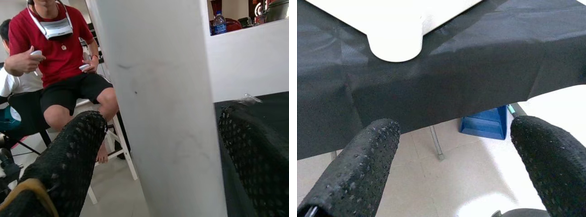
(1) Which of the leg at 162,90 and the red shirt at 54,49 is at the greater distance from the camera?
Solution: the red shirt
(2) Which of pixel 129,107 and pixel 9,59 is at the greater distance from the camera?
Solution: pixel 9,59
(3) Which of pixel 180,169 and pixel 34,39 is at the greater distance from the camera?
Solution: pixel 34,39
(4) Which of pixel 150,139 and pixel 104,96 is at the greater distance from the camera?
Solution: pixel 104,96
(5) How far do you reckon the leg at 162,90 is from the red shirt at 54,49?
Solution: 1.100 m
